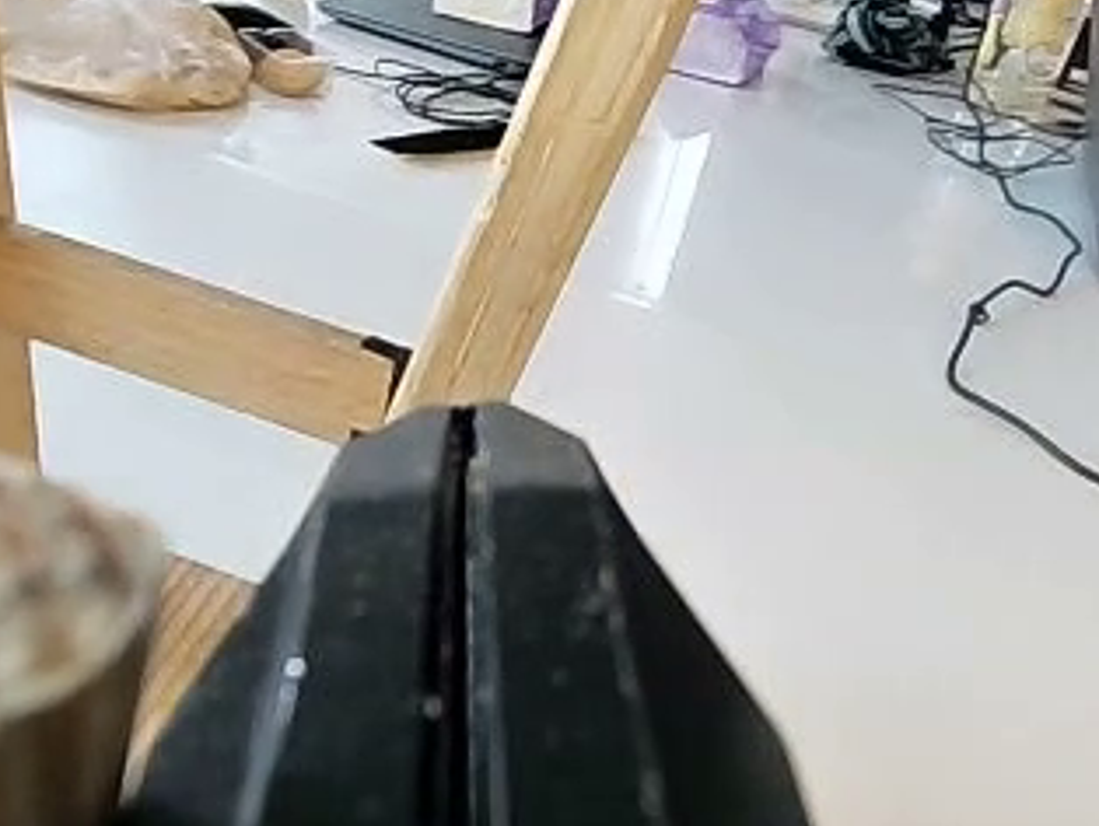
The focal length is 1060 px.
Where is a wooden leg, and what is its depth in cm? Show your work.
Position in the image: (481, 323)
Edges: (504, 147), (606, 193)
Apparent size = √((606 − 504)² + (193 − 147)²) = 112 px
Physical size ≈ 1.8 cm
Distance from the camera = focal length × physical size ÷ apparent size = 1060 × 1.8 ÷ 112 = 17.0 cm
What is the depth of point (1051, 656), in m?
0.374
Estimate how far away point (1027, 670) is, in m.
0.365
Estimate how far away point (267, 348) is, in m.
0.206
